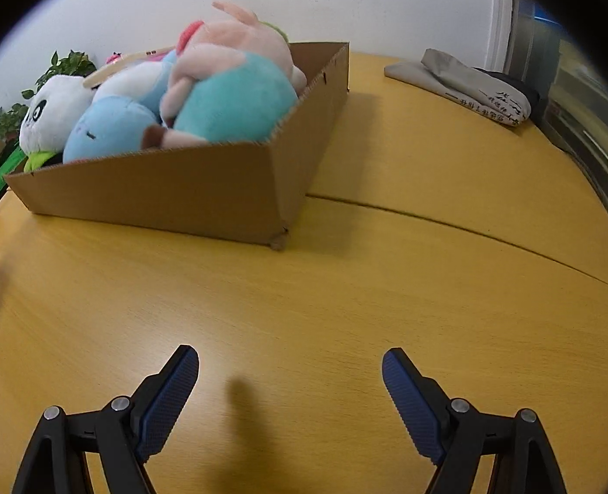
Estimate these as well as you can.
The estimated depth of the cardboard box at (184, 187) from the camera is 153 mm.
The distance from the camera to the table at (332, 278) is 166 mm.
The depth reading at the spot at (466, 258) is 173 mm.
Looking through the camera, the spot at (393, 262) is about 172 mm away.
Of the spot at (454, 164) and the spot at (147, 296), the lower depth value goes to the spot at (147, 296).
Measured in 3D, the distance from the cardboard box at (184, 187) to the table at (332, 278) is 109 mm.
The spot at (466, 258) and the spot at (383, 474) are 154 mm apart.
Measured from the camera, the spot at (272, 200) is 150 mm away.
